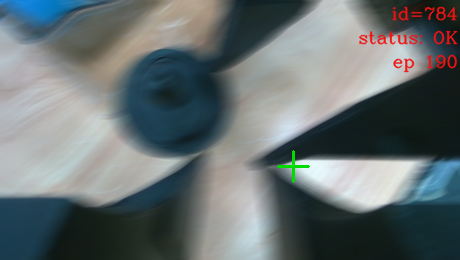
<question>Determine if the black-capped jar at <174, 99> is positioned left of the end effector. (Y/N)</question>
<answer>Y</answer>
